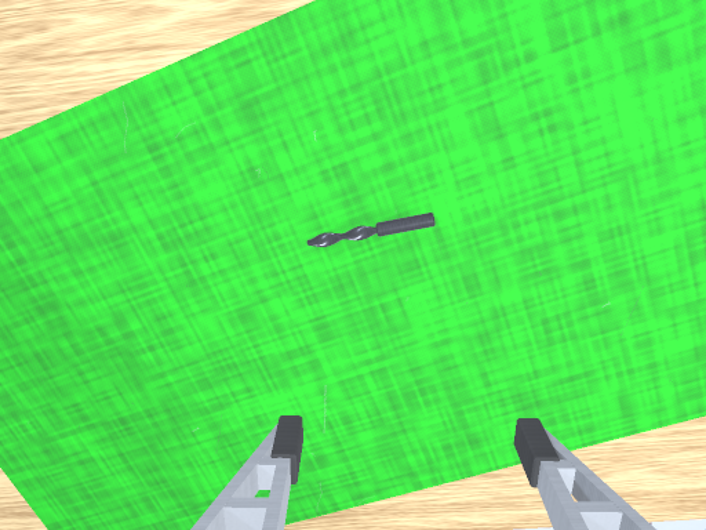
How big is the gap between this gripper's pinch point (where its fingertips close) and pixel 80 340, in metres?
0.288

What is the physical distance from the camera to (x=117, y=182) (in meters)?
0.332

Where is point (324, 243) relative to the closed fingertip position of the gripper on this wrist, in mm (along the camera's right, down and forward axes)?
(-33, -61, 167)

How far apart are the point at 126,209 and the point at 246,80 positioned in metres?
0.108

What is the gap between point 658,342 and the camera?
0.353 meters

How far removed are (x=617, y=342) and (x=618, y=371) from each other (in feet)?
0.071

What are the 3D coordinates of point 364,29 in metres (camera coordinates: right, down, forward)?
(0.006, -0.123, 0.294)

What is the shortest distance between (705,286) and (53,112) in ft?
1.300

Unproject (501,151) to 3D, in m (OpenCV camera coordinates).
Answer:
(0.083, -0.064, 0.313)

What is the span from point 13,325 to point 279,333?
0.179 m

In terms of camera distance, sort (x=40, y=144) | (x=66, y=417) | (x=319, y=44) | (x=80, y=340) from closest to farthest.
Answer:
(x=319, y=44), (x=40, y=144), (x=80, y=340), (x=66, y=417)

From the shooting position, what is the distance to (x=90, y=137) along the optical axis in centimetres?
32.3

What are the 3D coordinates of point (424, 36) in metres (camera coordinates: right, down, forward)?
(0.037, -0.120, 0.293)

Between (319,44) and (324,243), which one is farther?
(324,243)

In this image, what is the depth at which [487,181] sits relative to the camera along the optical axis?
12.61 inches

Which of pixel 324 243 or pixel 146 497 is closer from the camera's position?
pixel 324 243

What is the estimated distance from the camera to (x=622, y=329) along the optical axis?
351mm

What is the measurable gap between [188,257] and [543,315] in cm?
22.5

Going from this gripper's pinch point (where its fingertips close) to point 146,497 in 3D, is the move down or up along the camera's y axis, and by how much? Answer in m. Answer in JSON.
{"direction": "down", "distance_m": 0.127}

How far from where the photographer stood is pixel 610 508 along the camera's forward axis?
13.1 cm

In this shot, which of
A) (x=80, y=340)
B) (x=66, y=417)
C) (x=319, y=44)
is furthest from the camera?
(x=66, y=417)

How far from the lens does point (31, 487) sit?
42.6 centimetres

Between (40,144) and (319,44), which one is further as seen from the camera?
(40,144)

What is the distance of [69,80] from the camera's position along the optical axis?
0.312 m

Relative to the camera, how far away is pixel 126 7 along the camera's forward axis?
29.6 cm

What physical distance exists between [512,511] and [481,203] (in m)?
0.237
